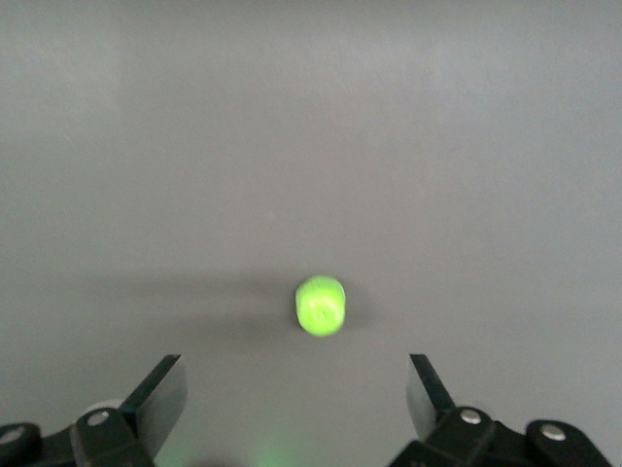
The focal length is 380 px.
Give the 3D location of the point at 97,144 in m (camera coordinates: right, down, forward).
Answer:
(-0.292, -0.122, 0.505)

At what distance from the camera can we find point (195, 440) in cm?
59.7

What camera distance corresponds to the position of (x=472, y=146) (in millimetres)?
509

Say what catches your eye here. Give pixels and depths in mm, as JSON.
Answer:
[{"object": "apple", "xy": [321, 305], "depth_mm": 483}]

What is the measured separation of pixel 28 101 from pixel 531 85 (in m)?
0.666

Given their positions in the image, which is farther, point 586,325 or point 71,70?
point 586,325

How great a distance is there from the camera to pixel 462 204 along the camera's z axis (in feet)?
1.721

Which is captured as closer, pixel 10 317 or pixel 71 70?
pixel 71 70

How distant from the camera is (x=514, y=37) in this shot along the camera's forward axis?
0.482m

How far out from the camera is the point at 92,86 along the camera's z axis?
0.490 m

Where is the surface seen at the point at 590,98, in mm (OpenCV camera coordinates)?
(370, -182, 497)

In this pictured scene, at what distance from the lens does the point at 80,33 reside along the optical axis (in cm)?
47.7

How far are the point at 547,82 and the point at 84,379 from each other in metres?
0.793

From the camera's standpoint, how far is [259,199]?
0.521 meters

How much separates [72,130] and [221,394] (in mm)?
435

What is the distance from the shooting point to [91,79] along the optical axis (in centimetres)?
48.8

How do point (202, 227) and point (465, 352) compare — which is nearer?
point (202, 227)

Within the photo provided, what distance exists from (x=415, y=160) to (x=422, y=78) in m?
0.106
